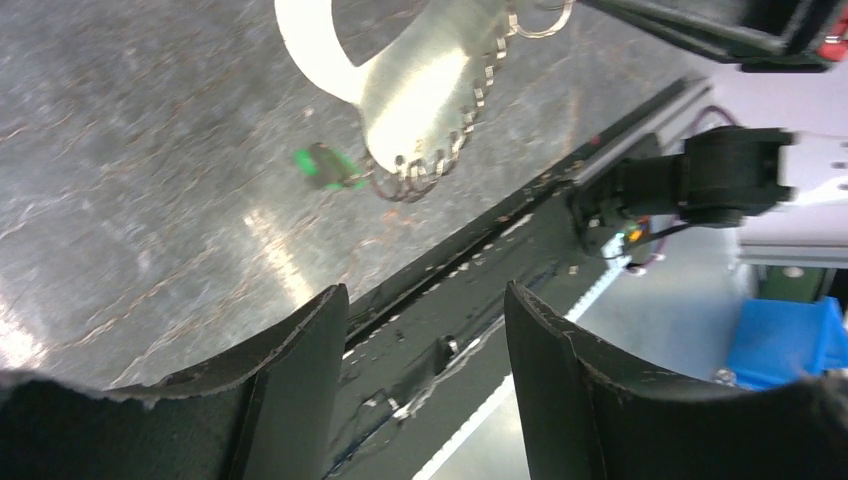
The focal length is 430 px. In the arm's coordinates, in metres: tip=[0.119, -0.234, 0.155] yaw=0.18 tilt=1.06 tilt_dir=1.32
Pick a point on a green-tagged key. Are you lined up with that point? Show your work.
Green-tagged key: at (323, 167)
Spot straight below the gripper: (284, 279)
Gap right in the picture: about 0.023 m
Gap up in the picture: about 0.072 m
Picture right, in the arm's axes = (cos(yaw), sin(yaw)) = (cos(0.18), sin(0.18)) = (0.984, 0.179)
Picture up, in the arm's axes = (-sin(yaw), cos(yaw)) = (-0.179, 0.984)
Move = gap right * picture right + gap up * picture up = 0.023 * (0.984, 0.179) + 0.072 * (-0.179, 0.984) = (0.010, 0.075) m
Target = tip + move = (0.119, -0.234) + (0.010, 0.075) = (0.129, -0.159) m
Distance to move = sqrt(0.010^2 + 0.075^2) = 0.076 m
Lined up (within 0.02 m)? 0.076 >= 0.02, so no
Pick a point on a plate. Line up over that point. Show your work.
Plate: at (420, 80)
Spot straight below the gripper: (284, 279)
Gap right in the picture: about -0.008 m (measured in the arm's xy plane; from this camera angle, the point appears right of the landing spot)
Gap up in the picture: about 0.071 m
Picture right, in the arm's axes = (cos(yaw), sin(yaw)) = (cos(0.18), sin(0.18)) = (0.984, 0.179)
Picture up, in the arm's axes = (-sin(yaw), cos(yaw)) = (-0.179, 0.984)
Move = gap right * picture right + gap up * picture up = -0.008 * (0.984, 0.179) + 0.071 * (-0.179, 0.984) = (-0.021, 0.068) m
Target = tip + move = (0.119, -0.234) + (-0.021, 0.068) = (0.098, -0.166) m
Distance to move = sqrt((-0.021)^2 + 0.068^2) = 0.071 m
Already lined up (within 0.02 m)? 0.071 >= 0.02, so no
